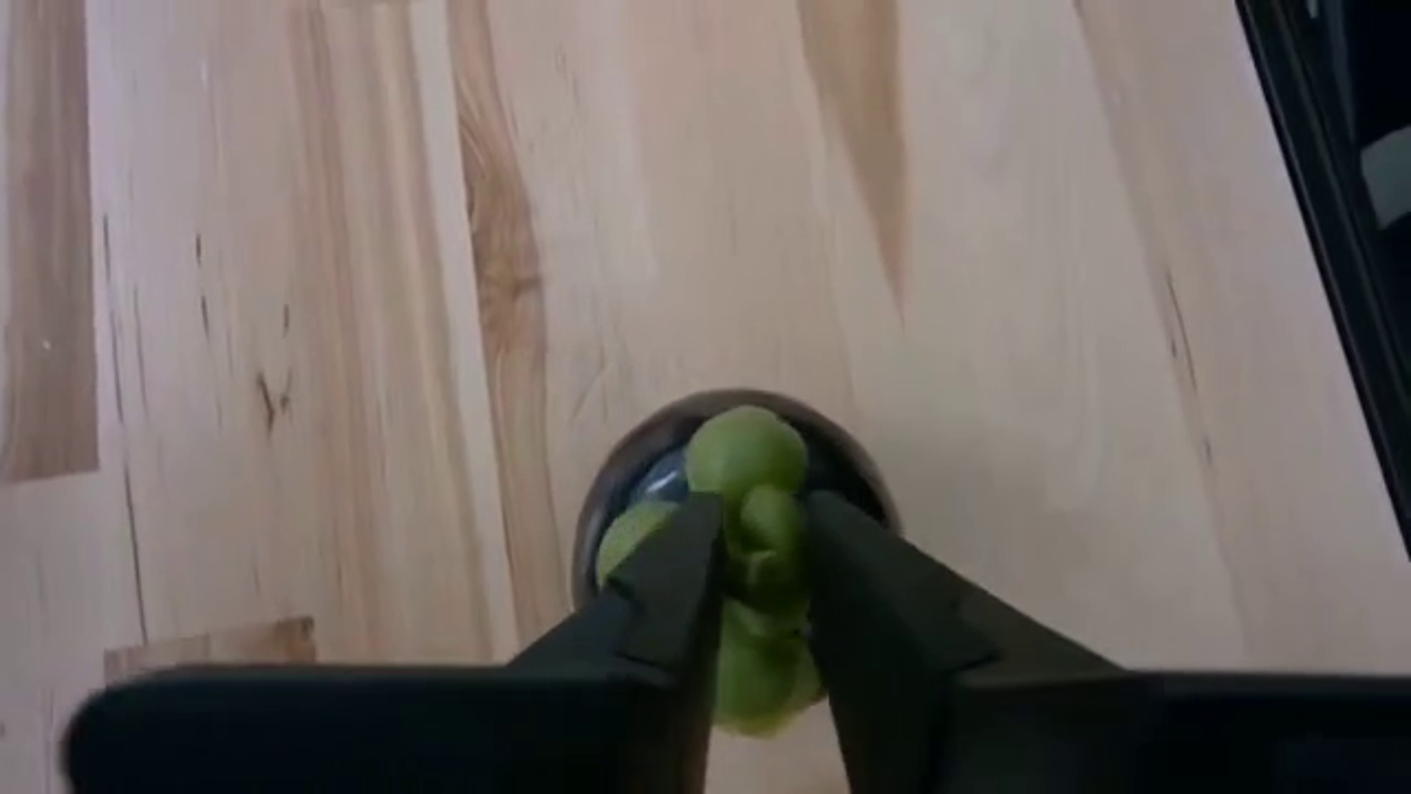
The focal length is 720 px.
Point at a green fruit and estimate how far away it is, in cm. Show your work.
Position in the image: (746, 451)
Edge pixels: (685, 474), (801, 438)
Apparent span = √((801 - 685)² + (474 - 438)²) = 121 px
Physical span ≈ 1.8 cm
Depth = focal length · physical span / apparent span = 720 · 1.8 / 121 = 10.7 cm
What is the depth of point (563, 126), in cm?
18.4
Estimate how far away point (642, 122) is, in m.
0.19
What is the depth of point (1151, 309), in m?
0.19
